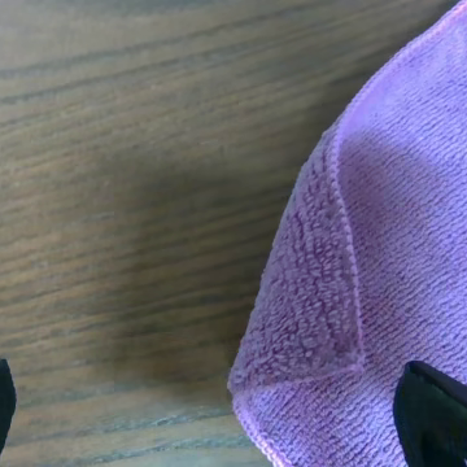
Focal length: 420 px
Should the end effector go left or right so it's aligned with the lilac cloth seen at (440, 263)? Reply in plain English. The lilac cloth is positioned to the gripper's right.
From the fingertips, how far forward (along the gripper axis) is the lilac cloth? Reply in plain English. The lilac cloth lies ahead of the gripper tips, along the gripper axis, by 5.5cm.
